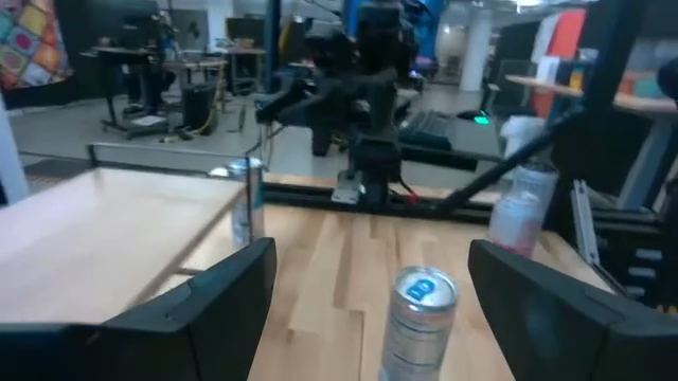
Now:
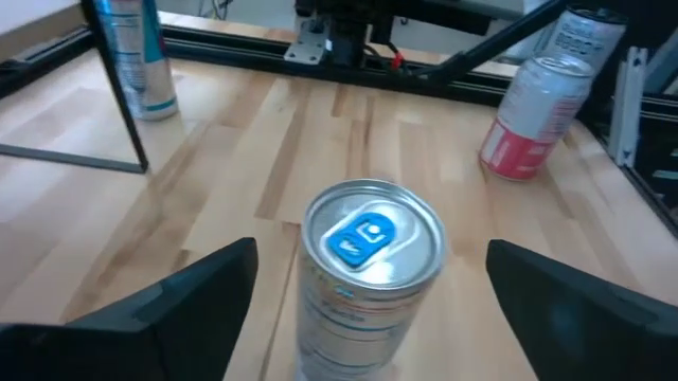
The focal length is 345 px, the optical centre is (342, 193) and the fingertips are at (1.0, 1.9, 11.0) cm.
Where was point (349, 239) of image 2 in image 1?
[414, 289]
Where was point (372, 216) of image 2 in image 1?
[423, 280]
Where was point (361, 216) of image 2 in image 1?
[418, 280]
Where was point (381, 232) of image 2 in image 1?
[428, 285]
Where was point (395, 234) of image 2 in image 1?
[434, 286]
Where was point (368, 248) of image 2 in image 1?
[422, 292]
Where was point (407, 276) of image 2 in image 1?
[442, 303]
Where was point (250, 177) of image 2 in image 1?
[323, 281]
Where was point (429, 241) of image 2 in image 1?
[450, 290]
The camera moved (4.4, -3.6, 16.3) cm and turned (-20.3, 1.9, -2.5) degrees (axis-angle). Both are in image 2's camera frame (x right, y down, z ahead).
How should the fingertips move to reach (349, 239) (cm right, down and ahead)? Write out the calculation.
Match in image 1: (414, 289)
Lens distortion: small
Without the rotation = (414, 289) rotated by (20.3, -1.9, 2.5) degrees = (398, 167)
Shift in y = 167 - 239 = -72 px
Pixels from centre = 167 - 193 = -26 px
Depth = (focal length · move down - pixels from centre · move ahead) / shift = (345 · (-3.6) - (-26) · 16.3) / (-72) = (-1242 - (-423.8)) / (-72) = -818.2 / (-72) = 11.4 cm
Right of the camera = (x - centre x) · depth / focal length = (349 - 342) · 11.4 / 345 = 0.2 cm
Down from the camera = (y - centre y) · depth / focal length = (239 - 193) · 11.4 / 345 = 1.5 cm
Offset = (right, down, depth) - fingertips = (0.2, 1.5, 11.4) - (1.0, 1.9, 11.0) = (-0.8, -0.4, 0.4) cm
Would the fingertips close on that exact spot? yes
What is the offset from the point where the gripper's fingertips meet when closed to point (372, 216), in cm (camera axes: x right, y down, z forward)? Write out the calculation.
Match in image 1: (423, 280)
Lens distortion: small
Without the rotation = (423, 280) rotated by (20.3, -1.9, 2.5) degrees = (408, 159)
Shift in y = 159 - 216 = -57 px
Pixels from centre = 159 - 193 = -34 px
Depth = (focal length · move down - pixels from centre · move ahead) / shift = (345 · (-3.6) - (-34) · 16.3) / (-57) = (-1242 - (-554.2)) / (-57) = -687.8 / (-57) = 12.1 cm
Right of the camera = (x - centre x) · depth / focal length = (372 - 342) · 12.1 / 345 = 1.1 cm
Down from the camera = (y - centre y) · depth / focal length = (216 - 193) · 12.1 / 345 = 0.8 cm
Offset = (right, down, depth) - fingertips = (1.1, 0.8, 12.1) - (1.0, 1.9, 11.0) = (0.1, -1.1, 1.1) cm
Would the fingertips close on that exact spot? maybe
